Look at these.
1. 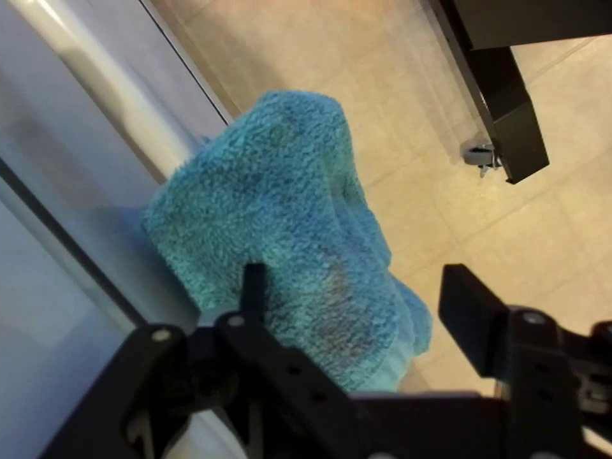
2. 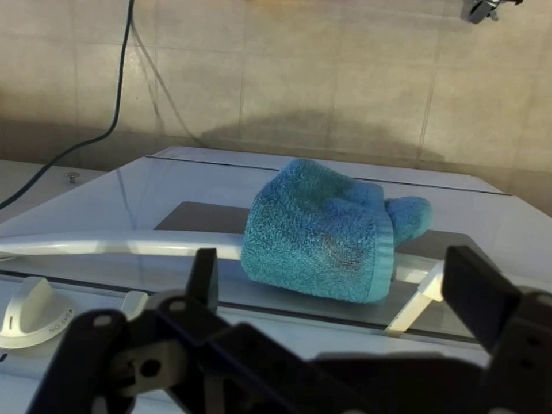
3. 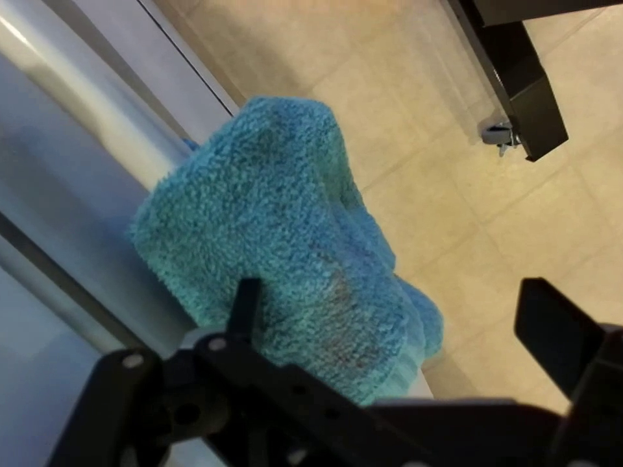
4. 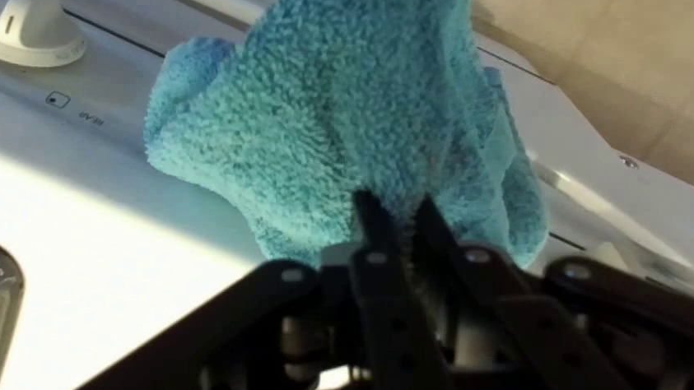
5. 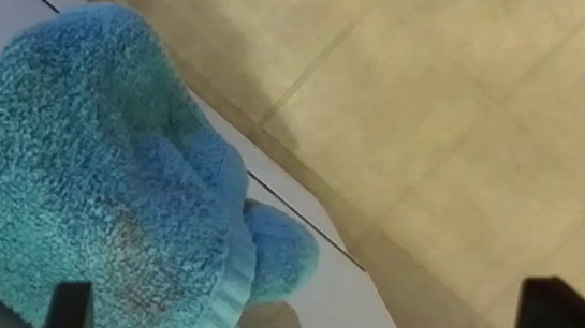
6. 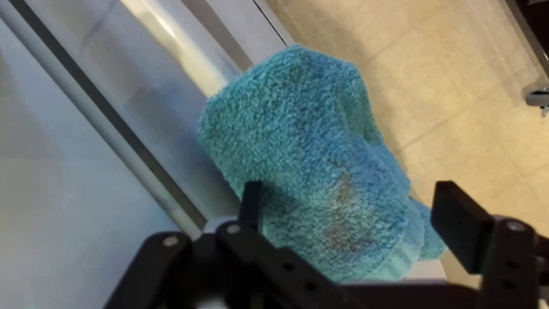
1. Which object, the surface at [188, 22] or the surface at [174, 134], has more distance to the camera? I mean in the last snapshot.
surface at [174, 134]
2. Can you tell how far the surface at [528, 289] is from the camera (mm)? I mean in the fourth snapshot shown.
124
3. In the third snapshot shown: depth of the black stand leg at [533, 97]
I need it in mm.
785
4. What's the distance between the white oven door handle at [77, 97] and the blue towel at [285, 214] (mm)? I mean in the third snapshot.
73
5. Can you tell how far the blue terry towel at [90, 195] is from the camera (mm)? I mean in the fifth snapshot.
244
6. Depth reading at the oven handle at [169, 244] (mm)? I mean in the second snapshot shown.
351
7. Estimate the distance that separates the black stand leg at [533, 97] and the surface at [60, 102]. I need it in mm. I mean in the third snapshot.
796
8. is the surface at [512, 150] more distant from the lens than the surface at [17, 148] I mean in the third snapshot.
yes
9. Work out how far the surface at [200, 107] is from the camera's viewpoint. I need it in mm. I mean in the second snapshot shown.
1078
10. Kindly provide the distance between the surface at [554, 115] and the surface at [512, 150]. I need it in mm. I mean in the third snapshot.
153
